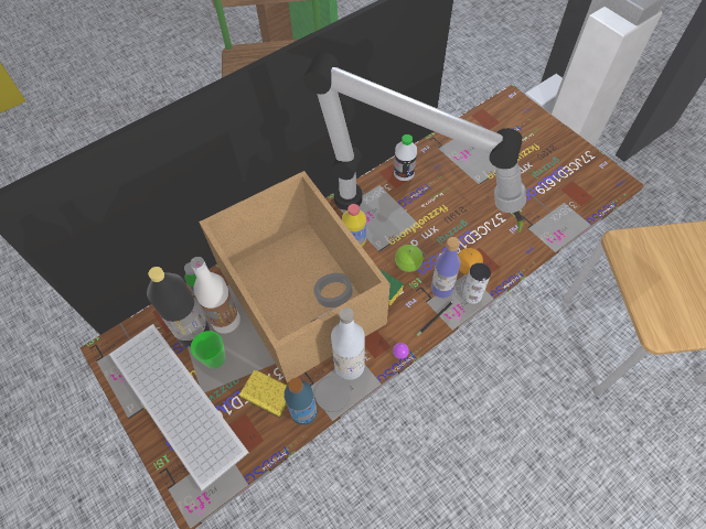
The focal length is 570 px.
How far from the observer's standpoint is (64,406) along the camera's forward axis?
209.1 cm

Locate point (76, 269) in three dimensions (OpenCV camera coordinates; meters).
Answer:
(-0.851, 0.015, 1.750)

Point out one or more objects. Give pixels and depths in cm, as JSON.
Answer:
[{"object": "sponge", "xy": [265, 392], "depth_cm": 138.4}, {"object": "bottle", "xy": [348, 346], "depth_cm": 125.3}, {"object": "keyboard", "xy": [179, 407], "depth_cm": 138.0}]

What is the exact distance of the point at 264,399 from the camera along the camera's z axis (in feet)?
4.513

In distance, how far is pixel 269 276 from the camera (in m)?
1.576

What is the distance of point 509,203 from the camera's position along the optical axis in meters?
1.431

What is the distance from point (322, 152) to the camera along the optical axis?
2.120 m

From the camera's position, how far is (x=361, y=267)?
1.400 meters

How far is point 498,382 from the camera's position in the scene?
6.912ft

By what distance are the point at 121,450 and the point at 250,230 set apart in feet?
3.404

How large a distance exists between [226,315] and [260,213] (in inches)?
11.15

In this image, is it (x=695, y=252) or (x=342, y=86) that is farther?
(x=695, y=252)

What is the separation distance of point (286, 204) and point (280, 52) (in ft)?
1.569

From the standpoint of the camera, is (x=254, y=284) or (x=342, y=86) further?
(x=254, y=284)

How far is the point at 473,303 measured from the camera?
4.982 feet

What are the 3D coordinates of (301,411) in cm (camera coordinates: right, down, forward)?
(-11.5, 32.9, 127.1)

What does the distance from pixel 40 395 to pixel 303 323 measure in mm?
1246

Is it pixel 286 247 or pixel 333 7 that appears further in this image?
pixel 333 7
